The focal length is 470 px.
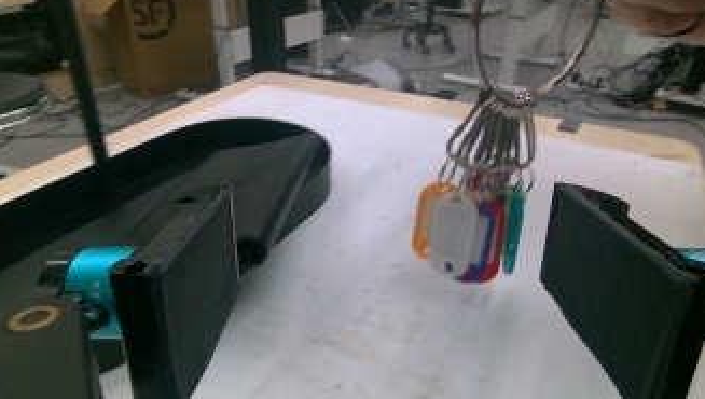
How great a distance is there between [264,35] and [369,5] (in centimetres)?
325.6

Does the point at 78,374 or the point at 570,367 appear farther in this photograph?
the point at 570,367

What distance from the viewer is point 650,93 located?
2458mm

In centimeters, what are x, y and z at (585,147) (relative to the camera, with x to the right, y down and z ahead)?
(23.1, -5.1, 46.5)

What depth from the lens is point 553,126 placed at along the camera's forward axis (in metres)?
0.568

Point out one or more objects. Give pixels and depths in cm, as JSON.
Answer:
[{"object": "tags", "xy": [471, 234], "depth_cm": 23.2}]

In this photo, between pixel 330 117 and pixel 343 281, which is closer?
pixel 343 281

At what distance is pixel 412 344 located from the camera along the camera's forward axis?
9.66 inches

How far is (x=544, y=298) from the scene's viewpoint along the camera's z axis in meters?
0.277

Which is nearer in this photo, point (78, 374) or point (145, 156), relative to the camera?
point (78, 374)

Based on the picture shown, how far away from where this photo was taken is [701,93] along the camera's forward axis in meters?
2.402

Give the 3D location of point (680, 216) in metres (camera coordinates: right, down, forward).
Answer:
(0.251, 0.013, 0.357)

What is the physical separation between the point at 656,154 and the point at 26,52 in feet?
9.256

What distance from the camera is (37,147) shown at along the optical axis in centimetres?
196.2

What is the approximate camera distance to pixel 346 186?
39.1cm

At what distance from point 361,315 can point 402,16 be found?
14.322 ft

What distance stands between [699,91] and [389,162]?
2.703 m

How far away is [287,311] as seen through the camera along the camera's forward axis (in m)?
0.265
